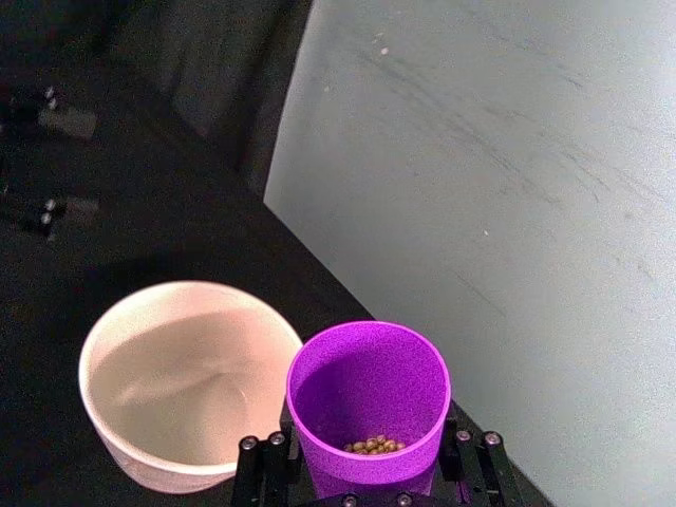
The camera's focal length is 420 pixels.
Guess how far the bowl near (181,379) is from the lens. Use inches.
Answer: ~11.9 in
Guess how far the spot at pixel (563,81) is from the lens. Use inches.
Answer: ~21.6 in
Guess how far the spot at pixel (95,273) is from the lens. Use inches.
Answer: ~14.2 in
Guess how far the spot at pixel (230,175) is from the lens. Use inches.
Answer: ~22.1 in
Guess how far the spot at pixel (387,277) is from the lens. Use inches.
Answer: ~31.8 in
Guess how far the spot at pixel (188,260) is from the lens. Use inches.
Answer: ~16.4 in
